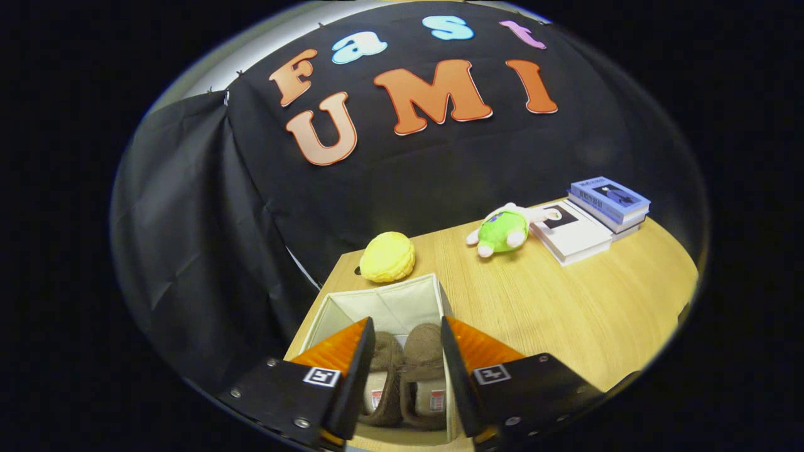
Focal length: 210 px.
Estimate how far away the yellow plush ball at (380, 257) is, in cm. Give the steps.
Real size ≈ 14.6 cm
Edges: (361, 257), (415, 257)
Size in the image = 415 - 361 = 54 px
Distance = focal length · real size / size in the image = 210 · 14.6 / 54 = 56.8 cm
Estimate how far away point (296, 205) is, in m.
0.859
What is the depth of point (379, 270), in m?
0.520
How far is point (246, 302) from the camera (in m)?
0.659
